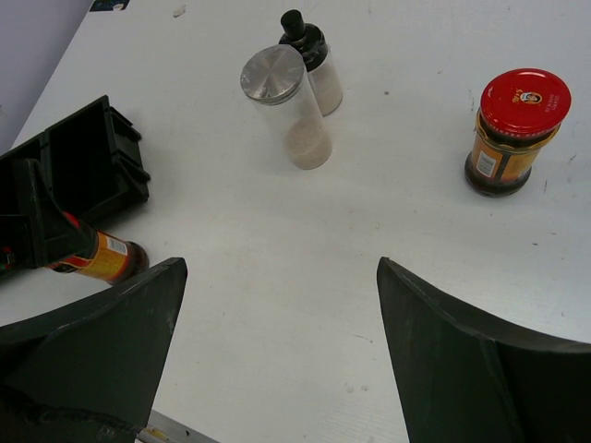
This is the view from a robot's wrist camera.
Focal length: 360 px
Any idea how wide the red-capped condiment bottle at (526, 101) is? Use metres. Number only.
0.06

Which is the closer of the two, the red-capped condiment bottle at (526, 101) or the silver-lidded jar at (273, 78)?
red-capped condiment bottle

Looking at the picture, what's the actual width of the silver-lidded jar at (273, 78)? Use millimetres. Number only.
59

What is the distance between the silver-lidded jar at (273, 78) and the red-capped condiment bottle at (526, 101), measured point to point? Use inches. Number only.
9

